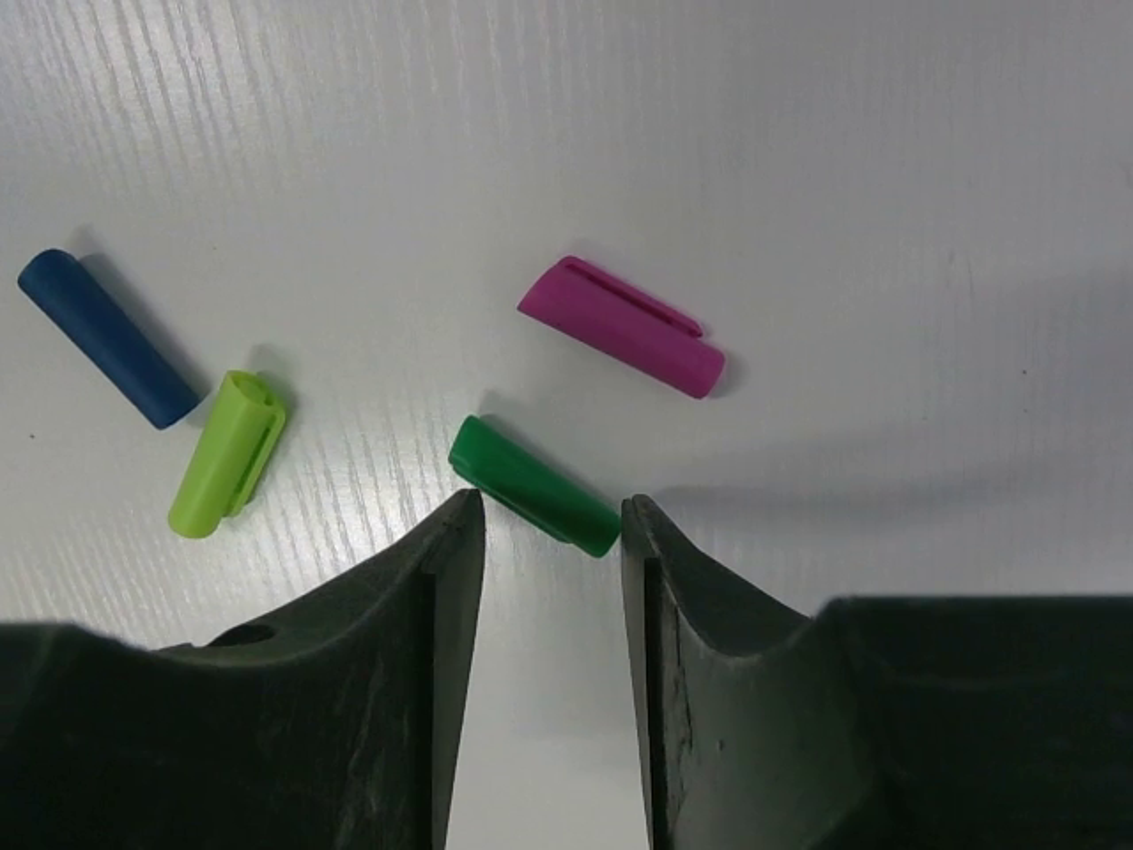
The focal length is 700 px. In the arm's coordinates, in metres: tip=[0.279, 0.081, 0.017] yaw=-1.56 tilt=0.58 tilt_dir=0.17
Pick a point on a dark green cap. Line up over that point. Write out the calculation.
Dark green cap: at (531, 484)
Spot straight below the gripper: (566, 494)
Gap right in the image ≈ -0.008 m
Gap up in the image ≈ 0.003 m
Image right, in the arm's axes = (cos(yaw), sin(yaw)) = (cos(-1.56), sin(-1.56)) = (0.011, -1.000)
Image up, in the arm's axes = (-sin(yaw), cos(yaw)) = (1.000, 0.011)
Move = gap right * image right + gap up * image up = -0.008 * (0.011, -1.000) + 0.003 * (1.000, 0.011) = (0.003, 0.008) m
Goal = tip + move = (0.279, 0.081) + (0.003, 0.008) = (0.282, 0.089) m
Length of the move = sqrt(0.003^2 + 0.008^2) = 0.009 m
Lined up to begin with (within 0.02 m)? 0.009 < 0.02, so yes
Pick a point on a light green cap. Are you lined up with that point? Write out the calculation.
Light green cap: at (227, 452)
Spot straight below the gripper: (566, 494)
Gap right in the image ≈ -0.075 m
Gap up in the image ≈ 0.008 m
Image right, in the arm's axes = (cos(yaw), sin(yaw)) = (cos(-1.56), sin(-1.56)) = (0.011, -1.000)
Image up, in the arm's axes = (-sin(yaw), cos(yaw)) = (1.000, 0.011)
Move = gap right * image right + gap up * image up = -0.075 * (0.011, -1.000) + 0.008 * (1.000, 0.011) = (0.007, 0.075) m
Goal = tip + move = (0.279, 0.081) + (0.007, 0.075) = (0.286, 0.156) m
Length of the move = sqrt(0.007^2 + 0.075^2) = 0.075 m
Lined up (within 0.02 m)? 0.075 >= 0.02, so no
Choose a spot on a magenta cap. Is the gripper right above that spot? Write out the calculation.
Magenta cap: at (620, 328)
Spot straight below the gripper: (566, 494)
Gap right in the image ≈ 0.010 m
Gap up in the image ≈ 0.037 m
Image right, in the arm's axes = (cos(yaw), sin(yaw)) = (cos(-1.56), sin(-1.56)) = (0.011, -1.000)
Image up, in the arm's axes = (-sin(yaw), cos(yaw)) = (1.000, 0.011)
Move = gap right * image right + gap up * image up = 0.010 * (0.011, -1.000) + 0.037 * (1.000, 0.011) = (0.037, -0.010) m
Goal = tip + move = (0.279, 0.081) + (0.037, -0.010) = (0.316, 0.071) m
Length of the move = sqrt(0.037^2 + (-0.010)^2) = 0.038 m
Lined up (within 0.02 m)? 0.038 >= 0.02, so no
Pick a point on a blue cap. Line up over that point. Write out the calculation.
Blue cap: at (107, 337)
Spot straight below the gripper: (566, 494)
Gap right in the image ≈ -0.099 m
Gap up in the image ≈ 0.033 m
Image right, in the arm's axes = (cos(yaw), sin(yaw)) = (cos(-1.56), sin(-1.56)) = (0.011, -1.000)
Image up, in the arm's axes = (-sin(yaw), cos(yaw)) = (1.000, 0.011)
Move = gap right * image right + gap up * image up = -0.099 * (0.011, -1.000) + 0.033 * (1.000, 0.011) = (0.032, 0.099) m
Goal = tip + move = (0.279, 0.081) + (0.032, 0.099) = (0.311, 0.180) m
Length of the move = sqrt(0.032^2 + 0.099^2) = 0.104 m
Lined up to begin with (within 0.02 m)? 0.104 >= 0.02, so no
